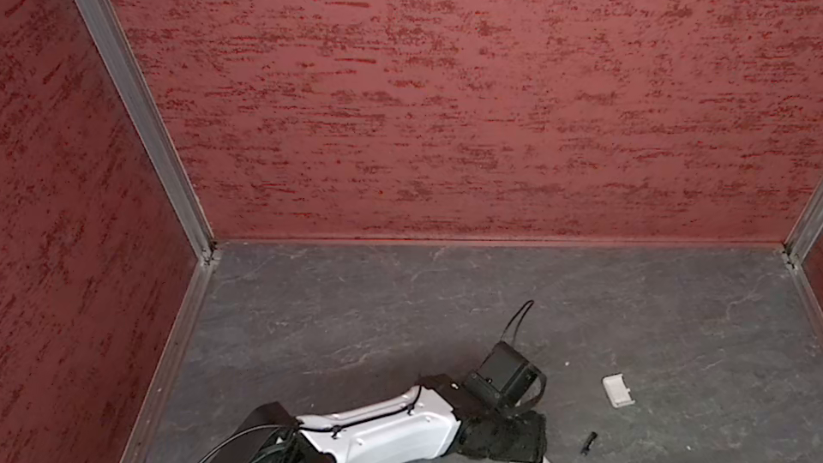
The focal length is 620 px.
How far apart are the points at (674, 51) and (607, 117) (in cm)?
14.3
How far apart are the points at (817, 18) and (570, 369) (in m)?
0.650
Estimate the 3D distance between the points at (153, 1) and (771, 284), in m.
1.149
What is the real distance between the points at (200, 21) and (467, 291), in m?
0.608
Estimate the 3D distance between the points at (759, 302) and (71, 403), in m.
1.142
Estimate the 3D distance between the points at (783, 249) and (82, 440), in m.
1.288
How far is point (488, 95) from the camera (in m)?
1.014
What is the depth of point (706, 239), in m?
1.274
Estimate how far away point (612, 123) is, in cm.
105.5
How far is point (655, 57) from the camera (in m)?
0.965
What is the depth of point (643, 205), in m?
1.202
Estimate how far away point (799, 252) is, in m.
1.261
